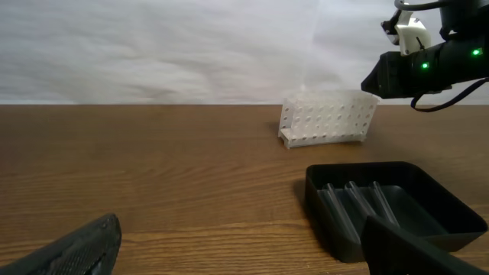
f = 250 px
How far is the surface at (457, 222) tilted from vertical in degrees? About 9°
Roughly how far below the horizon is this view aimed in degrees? About 30°
